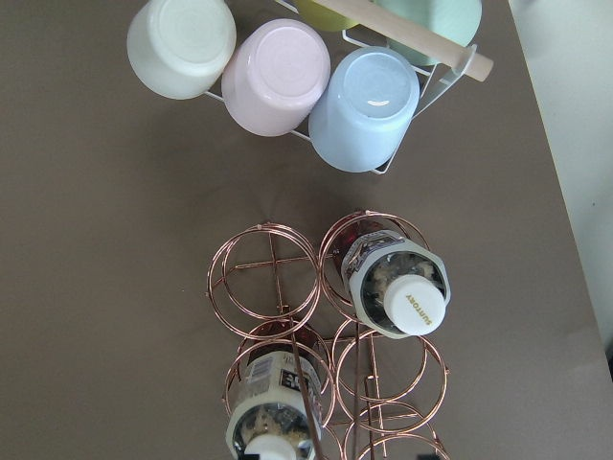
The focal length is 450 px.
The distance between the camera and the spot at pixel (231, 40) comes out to 31.4 cm.
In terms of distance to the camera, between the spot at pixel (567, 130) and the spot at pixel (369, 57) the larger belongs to the spot at pixel (567, 130).
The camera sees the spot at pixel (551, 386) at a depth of 46.6 cm.
